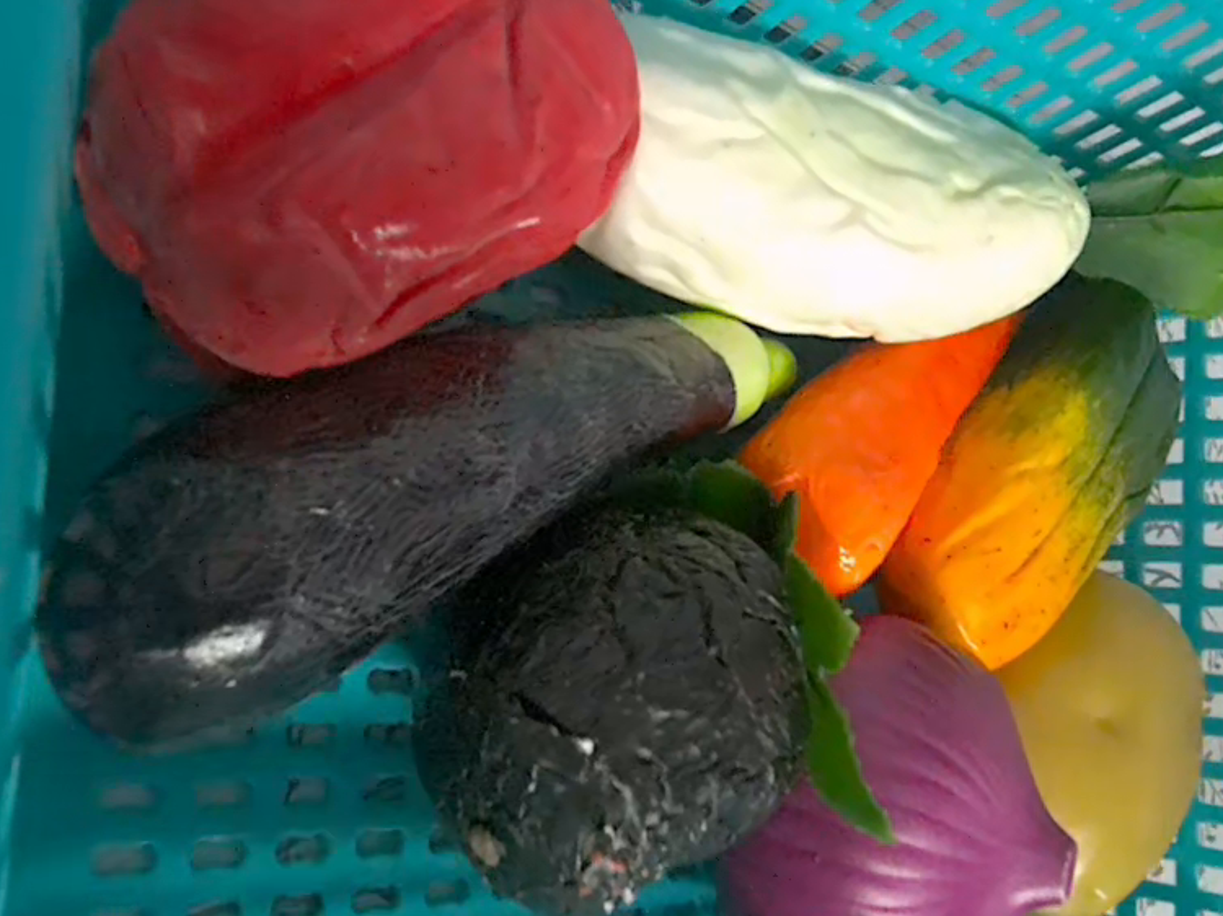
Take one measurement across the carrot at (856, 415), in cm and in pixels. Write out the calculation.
Physical size ≈ 3.3 cm
Opposite edges: (808, 386), (936, 464)
Size in pixels = √((936 - 808)² + (464 - 386)²) = 150 px
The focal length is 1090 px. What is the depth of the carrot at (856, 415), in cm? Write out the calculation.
Depth = focal length × physical size / size in pixels = 1090 × 3.3 / 150 = 24.0 cm
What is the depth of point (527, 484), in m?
0.17
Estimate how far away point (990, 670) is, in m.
0.23
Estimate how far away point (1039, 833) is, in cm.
20.7
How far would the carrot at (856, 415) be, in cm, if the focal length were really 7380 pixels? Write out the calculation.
Depth = focal length × physical size / size in pixels = 7380 × 3.3 / 150 = 162.4 cm
